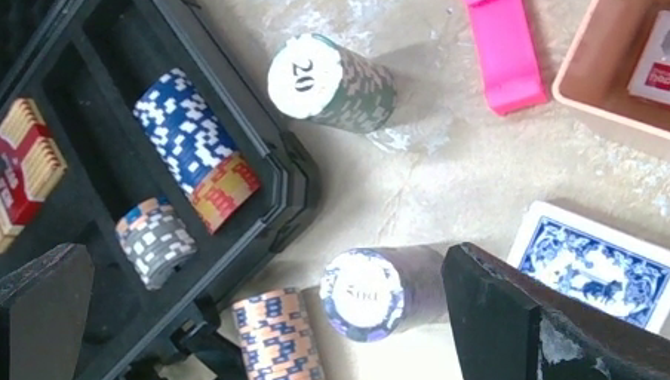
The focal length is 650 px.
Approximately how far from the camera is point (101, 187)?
0.385 metres

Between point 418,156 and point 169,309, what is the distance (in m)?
0.158

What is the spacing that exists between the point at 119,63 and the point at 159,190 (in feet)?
0.292

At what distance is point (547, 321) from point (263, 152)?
9.41 inches

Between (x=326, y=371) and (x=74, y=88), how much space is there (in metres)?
0.253

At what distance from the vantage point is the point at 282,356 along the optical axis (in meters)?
0.333

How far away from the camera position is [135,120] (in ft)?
1.201

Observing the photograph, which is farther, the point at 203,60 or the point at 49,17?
the point at 49,17

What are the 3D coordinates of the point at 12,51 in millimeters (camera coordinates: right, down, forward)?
(-228, -98, 434)

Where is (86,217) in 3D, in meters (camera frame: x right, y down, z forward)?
(-0.154, 0.017, 0.386)

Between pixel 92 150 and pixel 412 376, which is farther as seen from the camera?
pixel 92 150

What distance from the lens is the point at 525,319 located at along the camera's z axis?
0.106m

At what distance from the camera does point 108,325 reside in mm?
396

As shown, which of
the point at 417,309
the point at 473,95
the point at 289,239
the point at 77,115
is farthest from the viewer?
the point at 77,115

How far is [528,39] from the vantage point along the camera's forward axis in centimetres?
31.0

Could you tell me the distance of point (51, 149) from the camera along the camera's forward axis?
39.5 cm

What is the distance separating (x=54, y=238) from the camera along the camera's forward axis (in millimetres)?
398

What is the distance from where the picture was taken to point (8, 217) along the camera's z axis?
0.409 m

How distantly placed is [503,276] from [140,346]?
0.286m

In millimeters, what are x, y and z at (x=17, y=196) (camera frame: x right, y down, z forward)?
(-210, 4, 405)

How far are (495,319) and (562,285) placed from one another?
0.600 ft

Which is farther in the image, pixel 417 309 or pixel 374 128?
pixel 374 128

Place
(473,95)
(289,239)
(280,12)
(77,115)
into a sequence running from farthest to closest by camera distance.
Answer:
(77,115)
(280,12)
(289,239)
(473,95)
